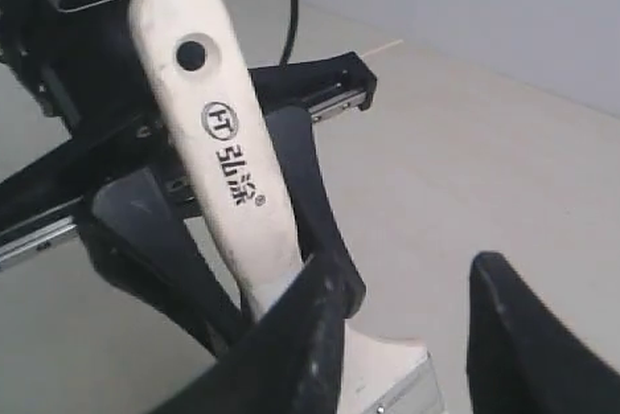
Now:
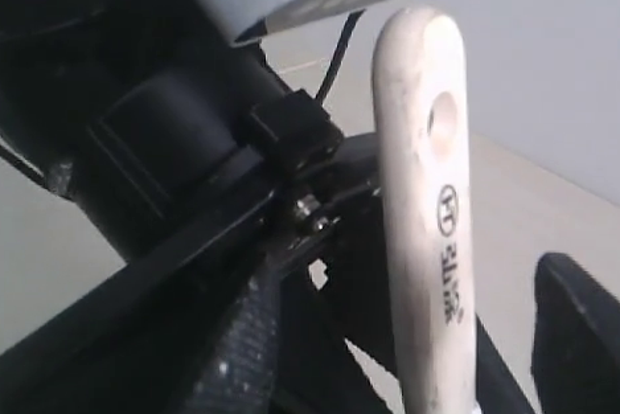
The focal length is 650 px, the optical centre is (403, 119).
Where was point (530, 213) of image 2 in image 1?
[584, 154]
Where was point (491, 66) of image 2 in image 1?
[540, 23]
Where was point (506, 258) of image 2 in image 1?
[556, 194]
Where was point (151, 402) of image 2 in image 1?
on the gripper
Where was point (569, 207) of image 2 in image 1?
out of view
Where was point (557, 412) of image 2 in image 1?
on the gripper
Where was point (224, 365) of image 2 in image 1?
on the gripper
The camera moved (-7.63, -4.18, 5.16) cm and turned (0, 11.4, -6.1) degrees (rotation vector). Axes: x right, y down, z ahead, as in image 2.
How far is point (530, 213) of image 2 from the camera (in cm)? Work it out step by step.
In image 1: (584, 154)
Lens distortion: small
With the camera's turn undone = (584, 154) rotated by (0, -11.4, 6.1) degrees = (446, 164)
Disparity in x = 446 − 530 = -84 px
Pixels from centre = 446 − 403 = 43 px
Depth = (focal length × move right − pixels from centre × move ahead) / disparity = (650 × (-7.63) − 43 × 5.16) / (-84) = (-4959.5 − 221.88) / (-84) = -5181.38 / (-84) = 61.7 cm
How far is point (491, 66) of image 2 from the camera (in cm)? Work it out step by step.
In image 1: (540, 23)
Lens distortion: small
With the camera's turn undone = (540, 23) rotated by (0, -11.4, 6.1) degrees = (418, 33)
Disparity in x = 418 − 491 = -73 px
Pixels from centre = 418 − 403 = 15 px
Depth = (focal length × move right − pixels from centre × move ahead) / disparity = (650 × (-7.63) − 15 × 5.16) / (-73) = (-4959.5 − 77.4) / (-73) = -5036.9 / (-73) = 69.0 cm
